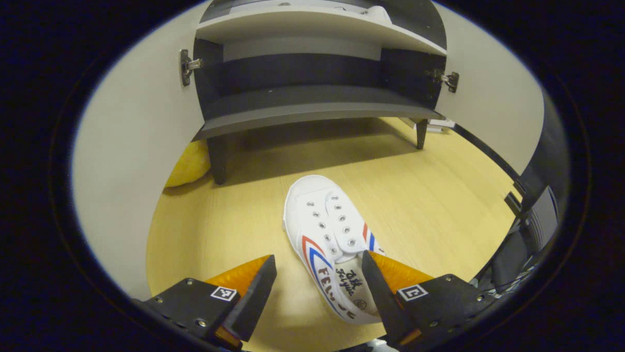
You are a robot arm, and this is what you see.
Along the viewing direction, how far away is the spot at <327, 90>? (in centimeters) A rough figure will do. Depth: 33 centimeters.
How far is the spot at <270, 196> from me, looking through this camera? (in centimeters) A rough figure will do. Roughly 26 centimeters from the viewpoint.
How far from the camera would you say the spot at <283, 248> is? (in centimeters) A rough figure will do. 20 centimeters.
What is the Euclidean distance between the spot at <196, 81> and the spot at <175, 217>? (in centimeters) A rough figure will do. approx 25 centimeters
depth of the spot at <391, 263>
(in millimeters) Looks like 109 millimeters.
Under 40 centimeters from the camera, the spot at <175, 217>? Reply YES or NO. YES
